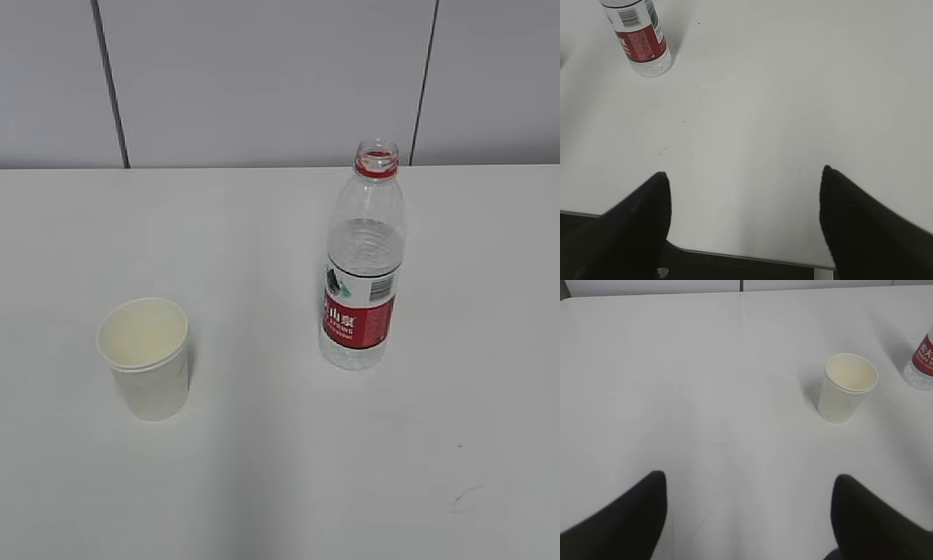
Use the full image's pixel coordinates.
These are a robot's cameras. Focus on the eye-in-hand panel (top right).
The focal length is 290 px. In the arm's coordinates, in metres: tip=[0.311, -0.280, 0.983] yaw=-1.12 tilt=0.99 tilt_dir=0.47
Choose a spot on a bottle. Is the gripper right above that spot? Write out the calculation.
Bottle: at (639, 36)
Going straight down, the gripper lands at: (748, 264)
Gap right in the image ≈ -0.140 m
Gap up in the image ≈ 0.272 m
Image right, in the arm's axes = (cos(yaw), sin(yaw)) = (cos(-1.12), sin(-1.12)) = (0.436, -0.900)
Image up, in the arm's axes = (-sin(yaw), cos(yaw)) = (0.900, 0.436)
Move = gap right × image right + gap up × image up = -0.140 × (0.436, -0.900) + 0.272 × (0.900, 0.436) = (0.184, 0.245) m
Target = tip + move = (0.311, -0.280) + (0.184, 0.245) = (0.495, -0.035) m
Distance to move = √(0.184² + 0.245²) = 0.306 m
Lined up (within 0.02 m)? 0.306 ≥ 0.02, so no
